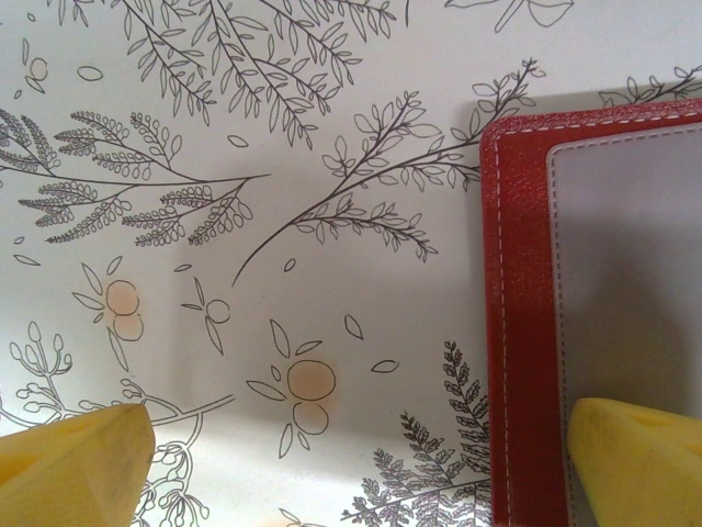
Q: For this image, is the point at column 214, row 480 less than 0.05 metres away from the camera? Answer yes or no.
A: No.
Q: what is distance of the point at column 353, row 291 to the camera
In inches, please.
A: 4.1 inches.
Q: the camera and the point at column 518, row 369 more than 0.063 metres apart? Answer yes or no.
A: Yes.
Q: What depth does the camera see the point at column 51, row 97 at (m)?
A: 0.118 metres.
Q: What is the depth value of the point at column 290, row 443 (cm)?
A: 11.2 centimetres.
